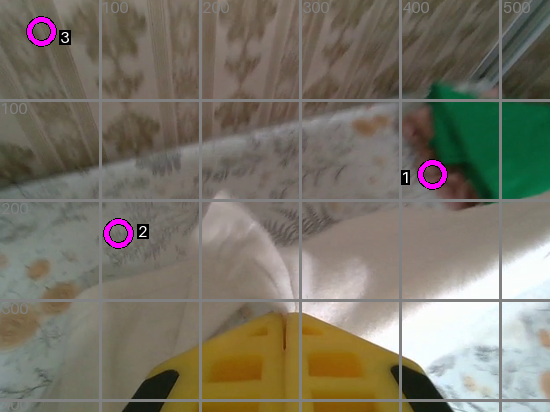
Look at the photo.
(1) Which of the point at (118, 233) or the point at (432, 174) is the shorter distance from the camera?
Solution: The point at (118, 233)
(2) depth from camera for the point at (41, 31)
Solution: Approx. 287 millimetres
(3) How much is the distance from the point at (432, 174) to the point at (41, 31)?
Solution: Approx. 492 millimetres
